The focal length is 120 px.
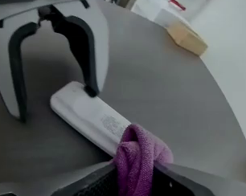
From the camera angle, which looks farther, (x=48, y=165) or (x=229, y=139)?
(x=229, y=139)

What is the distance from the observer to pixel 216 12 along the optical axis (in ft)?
1.67

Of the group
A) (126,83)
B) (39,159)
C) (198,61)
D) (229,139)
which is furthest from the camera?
(198,61)

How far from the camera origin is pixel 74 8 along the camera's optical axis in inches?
3.86

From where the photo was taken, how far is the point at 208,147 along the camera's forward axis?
9.15 inches

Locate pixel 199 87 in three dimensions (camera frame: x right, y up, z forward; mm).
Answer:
(270, 41, 381)

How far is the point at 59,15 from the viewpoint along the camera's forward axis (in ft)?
0.32

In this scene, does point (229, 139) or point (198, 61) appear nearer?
point (229, 139)

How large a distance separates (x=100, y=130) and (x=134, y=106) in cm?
8.2

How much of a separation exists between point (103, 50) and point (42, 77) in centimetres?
9.6

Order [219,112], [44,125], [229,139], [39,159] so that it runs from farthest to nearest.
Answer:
1. [219,112]
2. [229,139]
3. [44,125]
4. [39,159]

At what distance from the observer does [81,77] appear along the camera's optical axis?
0.18m

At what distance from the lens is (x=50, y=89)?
15.0cm

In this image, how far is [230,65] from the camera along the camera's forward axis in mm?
484

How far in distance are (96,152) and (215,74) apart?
0.70 m

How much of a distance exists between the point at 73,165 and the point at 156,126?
138 mm

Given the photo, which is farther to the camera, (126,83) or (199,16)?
(199,16)

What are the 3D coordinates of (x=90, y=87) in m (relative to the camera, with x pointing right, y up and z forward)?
(-0.038, 0.012, 0.141)

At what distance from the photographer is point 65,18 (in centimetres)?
9.6

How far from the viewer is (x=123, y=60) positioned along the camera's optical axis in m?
0.25

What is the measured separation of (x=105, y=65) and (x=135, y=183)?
12.3 cm

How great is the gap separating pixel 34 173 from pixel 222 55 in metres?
0.81

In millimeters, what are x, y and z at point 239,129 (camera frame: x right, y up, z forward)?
(546, -141, 414)
